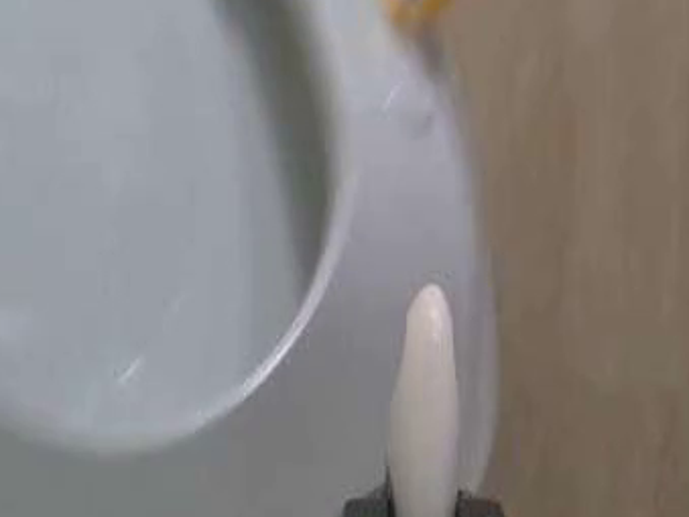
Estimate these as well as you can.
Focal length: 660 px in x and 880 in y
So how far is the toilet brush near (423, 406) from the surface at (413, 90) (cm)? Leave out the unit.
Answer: 19.1
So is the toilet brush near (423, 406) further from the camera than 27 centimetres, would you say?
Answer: no
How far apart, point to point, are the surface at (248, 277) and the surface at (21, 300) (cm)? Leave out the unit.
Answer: 10.7
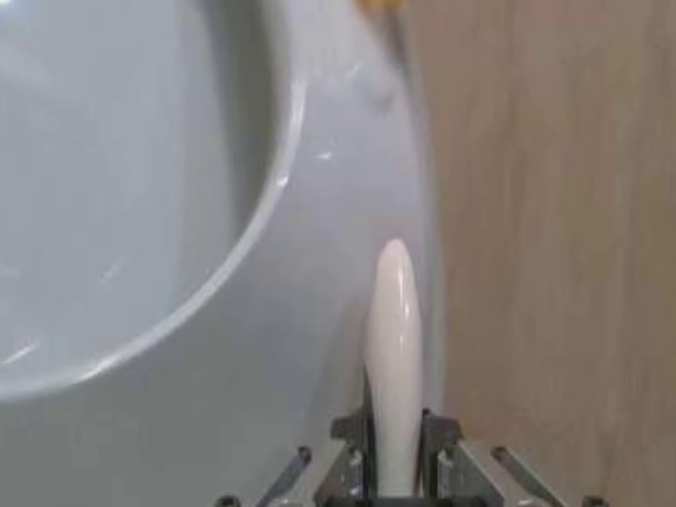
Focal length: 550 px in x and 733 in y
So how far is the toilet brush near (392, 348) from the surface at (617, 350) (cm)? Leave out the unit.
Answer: 35.7
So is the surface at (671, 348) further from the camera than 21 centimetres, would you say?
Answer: yes
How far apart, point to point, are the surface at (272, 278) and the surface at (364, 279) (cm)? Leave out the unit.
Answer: 4.7
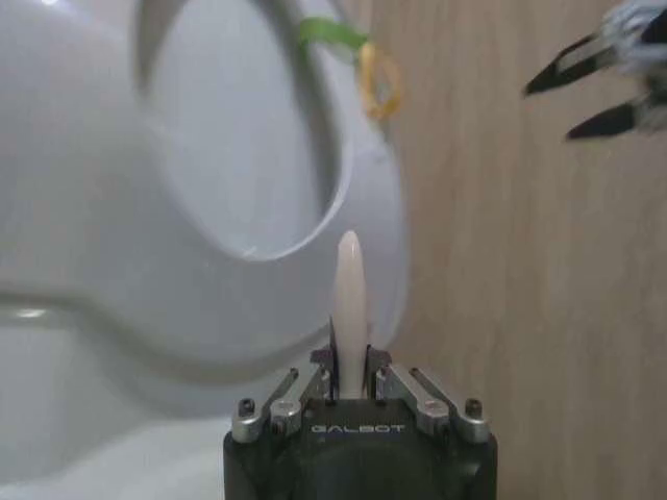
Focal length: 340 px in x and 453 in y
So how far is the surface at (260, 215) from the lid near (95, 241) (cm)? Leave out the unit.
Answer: 16.8
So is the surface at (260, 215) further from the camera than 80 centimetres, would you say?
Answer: no
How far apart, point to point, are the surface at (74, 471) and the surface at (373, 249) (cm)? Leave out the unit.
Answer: 27.9
